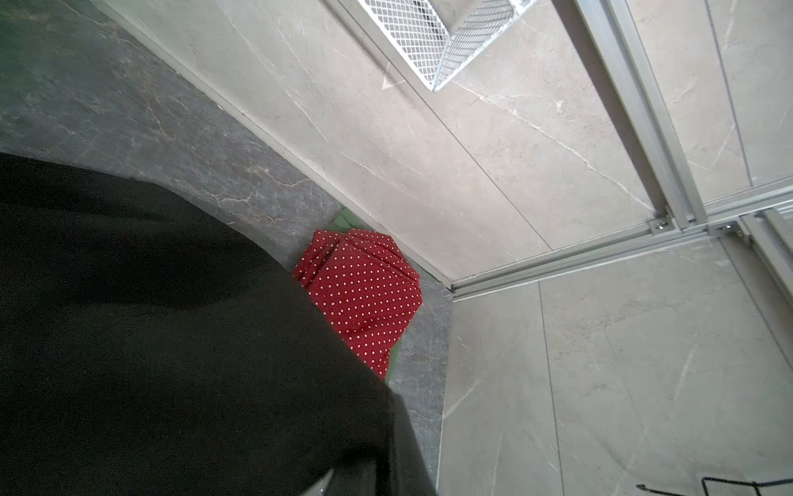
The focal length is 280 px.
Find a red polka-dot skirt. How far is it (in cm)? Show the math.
Position in the image: (356, 274)
Opposite edges: (323, 230), (401, 334)
Size in the image = sqrt((401 - 323)^2 + (334 - 230)^2) = 130 px
Real size: about 19.7 cm
Distance from the camera = focal length * real size / size in the image = 280 * 19.7 / 130 = 42.4 cm
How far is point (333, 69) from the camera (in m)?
0.383
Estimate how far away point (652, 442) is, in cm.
35.8
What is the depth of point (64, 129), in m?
0.301
